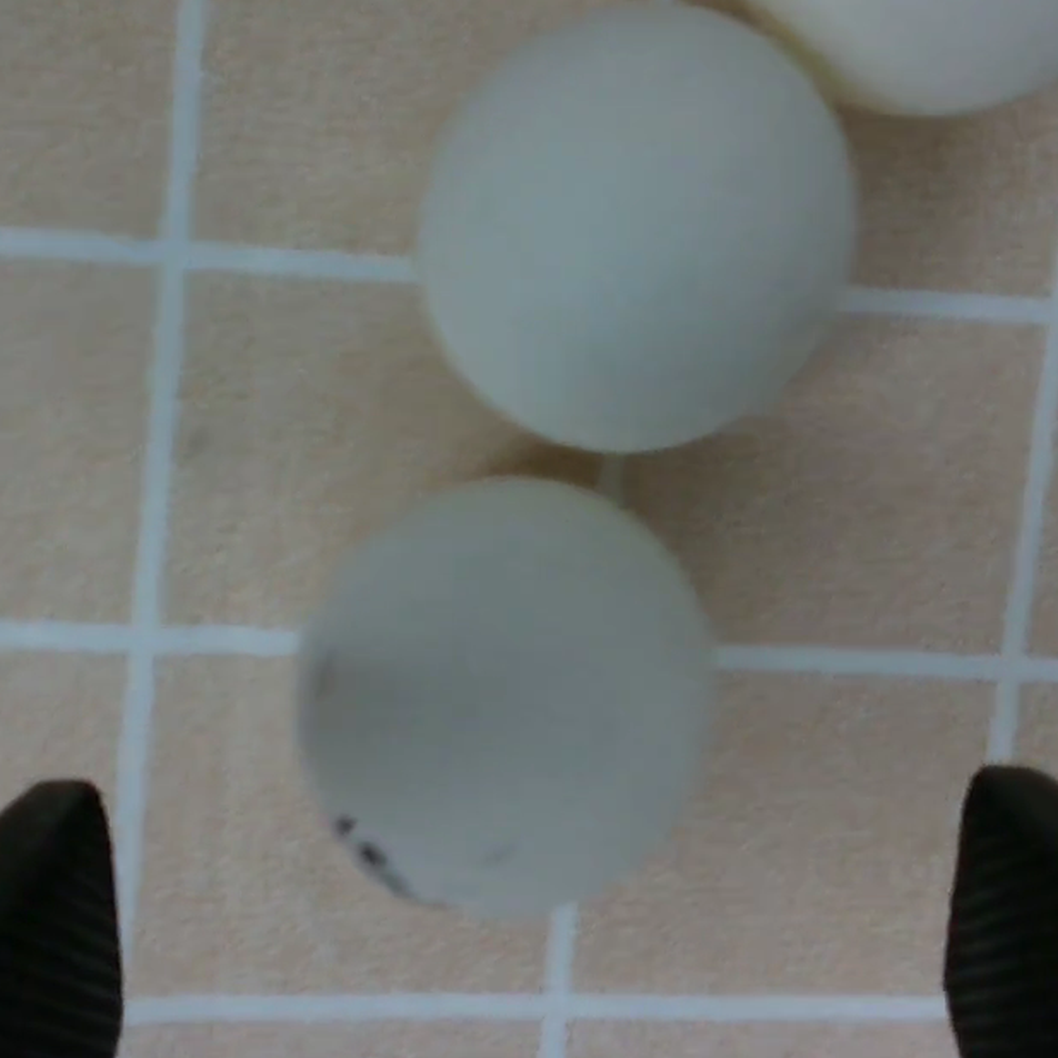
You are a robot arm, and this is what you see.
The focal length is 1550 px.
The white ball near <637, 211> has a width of 1.5 inches.
